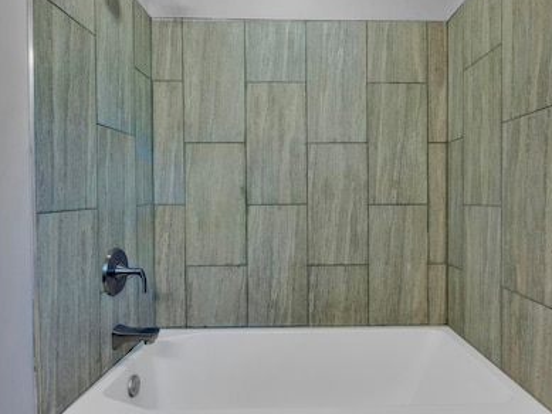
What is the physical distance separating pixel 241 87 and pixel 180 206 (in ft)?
2.03

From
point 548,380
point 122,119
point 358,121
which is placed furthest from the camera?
point 358,121

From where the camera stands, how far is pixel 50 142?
127cm

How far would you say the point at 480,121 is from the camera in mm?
1714

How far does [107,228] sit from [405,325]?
1383 millimetres

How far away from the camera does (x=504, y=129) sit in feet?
4.94

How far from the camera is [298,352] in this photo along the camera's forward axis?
2.09 m

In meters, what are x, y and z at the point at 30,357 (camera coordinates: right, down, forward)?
(-0.61, 0.37, 1.20)

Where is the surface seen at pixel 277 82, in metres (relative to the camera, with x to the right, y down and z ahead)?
(0.01, -0.57, 2.12)

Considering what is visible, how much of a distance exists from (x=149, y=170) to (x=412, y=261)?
50.4 inches

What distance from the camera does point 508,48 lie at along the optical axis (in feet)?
4.80

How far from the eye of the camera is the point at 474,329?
1.81 m

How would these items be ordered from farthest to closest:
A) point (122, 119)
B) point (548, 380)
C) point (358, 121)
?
point (358, 121) > point (122, 119) > point (548, 380)

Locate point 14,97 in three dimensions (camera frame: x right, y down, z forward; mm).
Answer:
(-613, -260, 1129)

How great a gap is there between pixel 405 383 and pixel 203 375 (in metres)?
0.87

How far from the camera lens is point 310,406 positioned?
204 centimetres

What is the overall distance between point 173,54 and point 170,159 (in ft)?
1.58

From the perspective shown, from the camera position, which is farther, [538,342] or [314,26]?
[314,26]

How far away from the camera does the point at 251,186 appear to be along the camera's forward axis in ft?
7.08

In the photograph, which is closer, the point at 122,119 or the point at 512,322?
the point at 512,322

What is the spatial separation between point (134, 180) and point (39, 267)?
0.74 m

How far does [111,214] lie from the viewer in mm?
1695

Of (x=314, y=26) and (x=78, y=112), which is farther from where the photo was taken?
(x=314, y=26)
